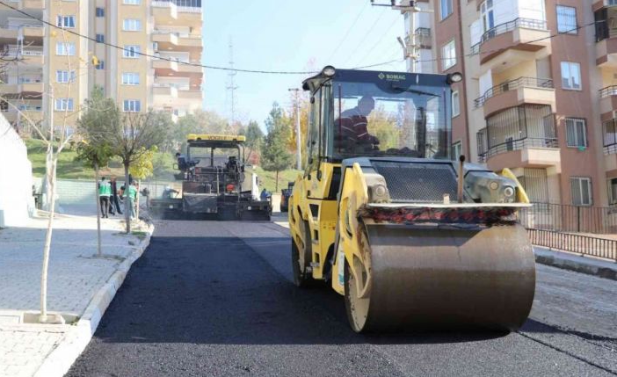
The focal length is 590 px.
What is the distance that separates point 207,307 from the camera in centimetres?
705

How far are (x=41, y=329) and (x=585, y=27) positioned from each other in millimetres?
23486

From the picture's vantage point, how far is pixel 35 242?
13594 mm

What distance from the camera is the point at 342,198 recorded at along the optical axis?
570 centimetres

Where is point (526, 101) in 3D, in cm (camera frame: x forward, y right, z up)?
(2200, 805, 322)

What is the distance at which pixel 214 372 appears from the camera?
15.0 ft

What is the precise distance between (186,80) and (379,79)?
56733 millimetres

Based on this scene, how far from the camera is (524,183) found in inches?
899

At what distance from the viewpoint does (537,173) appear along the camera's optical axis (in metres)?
22.8

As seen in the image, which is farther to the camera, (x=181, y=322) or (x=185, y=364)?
(x=181, y=322)

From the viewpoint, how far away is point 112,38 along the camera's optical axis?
5506 centimetres

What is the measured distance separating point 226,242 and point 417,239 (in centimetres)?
1084

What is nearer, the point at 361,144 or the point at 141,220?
the point at 361,144

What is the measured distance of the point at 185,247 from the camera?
14.2 metres

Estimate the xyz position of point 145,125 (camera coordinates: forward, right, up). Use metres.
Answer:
(15.99, -4.38, 1.70)

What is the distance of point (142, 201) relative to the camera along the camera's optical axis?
33.2m

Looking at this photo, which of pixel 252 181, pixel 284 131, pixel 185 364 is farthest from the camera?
pixel 284 131

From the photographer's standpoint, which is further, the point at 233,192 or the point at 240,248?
the point at 233,192

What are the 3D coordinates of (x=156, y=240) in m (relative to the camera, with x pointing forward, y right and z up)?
(15.87, -4.07, -1.38)

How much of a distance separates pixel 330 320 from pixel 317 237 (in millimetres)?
1004

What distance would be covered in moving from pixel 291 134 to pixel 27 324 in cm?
4419

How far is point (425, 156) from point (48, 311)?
452 cm

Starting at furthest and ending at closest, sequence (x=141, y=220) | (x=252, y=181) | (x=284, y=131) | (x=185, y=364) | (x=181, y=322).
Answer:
(x=284, y=131) → (x=252, y=181) → (x=141, y=220) → (x=181, y=322) → (x=185, y=364)
